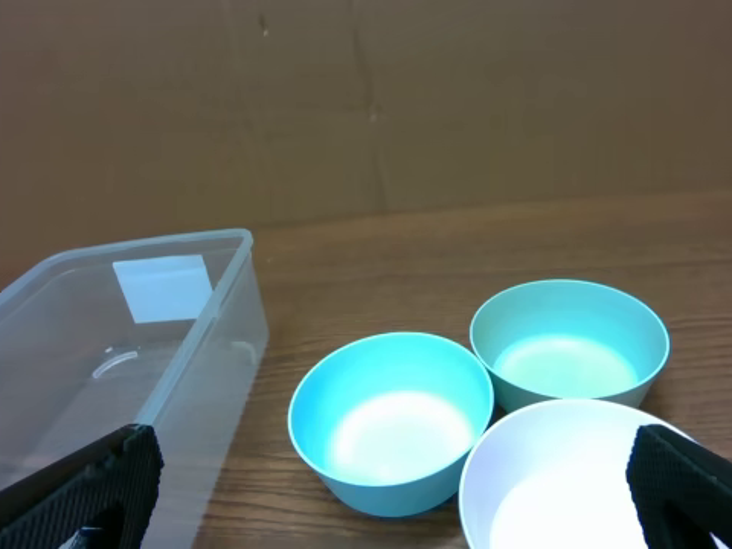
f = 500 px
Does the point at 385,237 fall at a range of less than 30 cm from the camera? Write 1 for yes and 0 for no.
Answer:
0
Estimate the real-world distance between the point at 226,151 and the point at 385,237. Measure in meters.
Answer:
0.229 m
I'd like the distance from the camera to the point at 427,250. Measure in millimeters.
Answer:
536 mm
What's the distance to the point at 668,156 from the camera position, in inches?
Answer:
21.5 in
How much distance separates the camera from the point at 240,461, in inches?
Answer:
13.0 in
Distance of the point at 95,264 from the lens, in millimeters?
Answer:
428 mm
